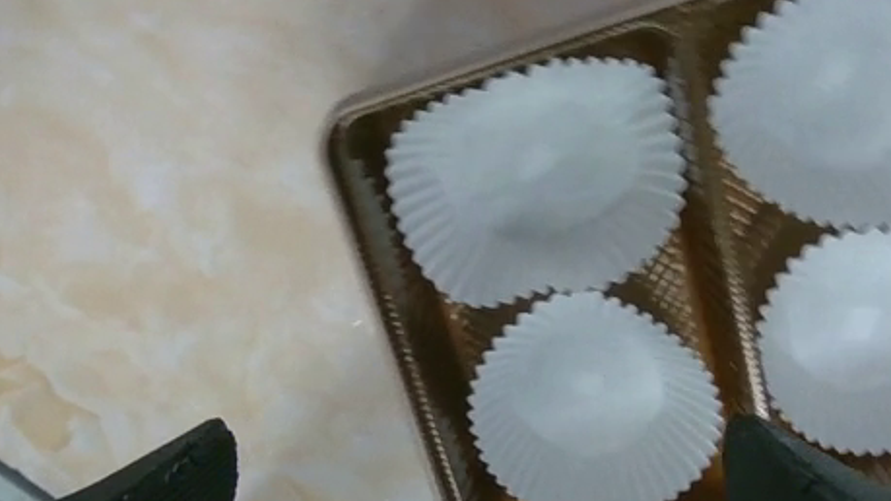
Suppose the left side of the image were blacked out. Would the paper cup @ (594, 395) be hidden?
No.

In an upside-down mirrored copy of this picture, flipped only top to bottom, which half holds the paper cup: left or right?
Right.

